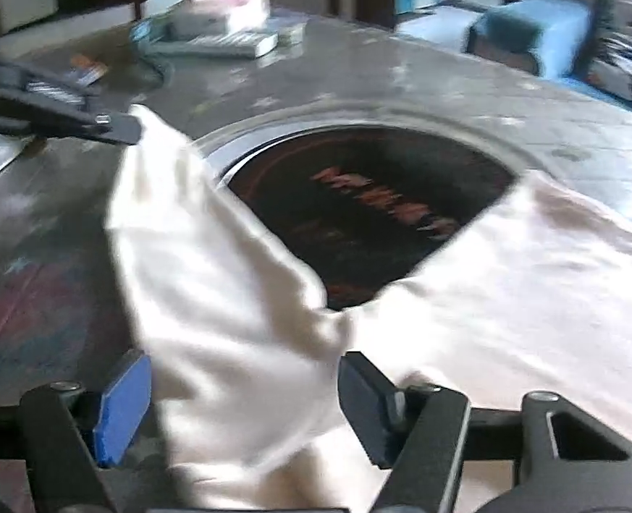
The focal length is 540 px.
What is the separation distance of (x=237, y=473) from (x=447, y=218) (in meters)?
0.225

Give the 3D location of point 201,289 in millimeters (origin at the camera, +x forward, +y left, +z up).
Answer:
(292, 63, -18)

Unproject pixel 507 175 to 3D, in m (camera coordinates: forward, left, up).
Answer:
(0.397, -0.150, 0.061)

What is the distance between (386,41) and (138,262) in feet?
1.593

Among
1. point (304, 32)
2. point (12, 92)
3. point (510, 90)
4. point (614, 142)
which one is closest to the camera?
point (12, 92)

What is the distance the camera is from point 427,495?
65mm

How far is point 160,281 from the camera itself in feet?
0.962

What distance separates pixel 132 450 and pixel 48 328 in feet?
0.310

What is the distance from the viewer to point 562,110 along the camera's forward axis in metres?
0.499

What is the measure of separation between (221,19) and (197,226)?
0.396 m

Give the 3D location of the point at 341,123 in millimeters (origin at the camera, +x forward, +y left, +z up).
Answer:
(461, -23, 116)

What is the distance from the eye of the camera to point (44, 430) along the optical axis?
75mm

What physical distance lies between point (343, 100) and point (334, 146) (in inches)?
3.60

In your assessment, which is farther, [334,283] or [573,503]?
[334,283]

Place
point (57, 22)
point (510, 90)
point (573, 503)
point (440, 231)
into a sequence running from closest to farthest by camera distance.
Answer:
1. point (573, 503)
2. point (440, 231)
3. point (510, 90)
4. point (57, 22)

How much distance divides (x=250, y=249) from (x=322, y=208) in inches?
2.63

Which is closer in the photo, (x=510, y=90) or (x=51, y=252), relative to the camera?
(x=51, y=252)

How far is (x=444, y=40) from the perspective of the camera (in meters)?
2.845

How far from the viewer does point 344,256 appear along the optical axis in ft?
1.057

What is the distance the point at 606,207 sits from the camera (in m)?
0.364

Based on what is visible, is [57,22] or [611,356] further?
[57,22]

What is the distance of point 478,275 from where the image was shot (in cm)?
30.1

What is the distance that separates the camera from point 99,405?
3.57 inches
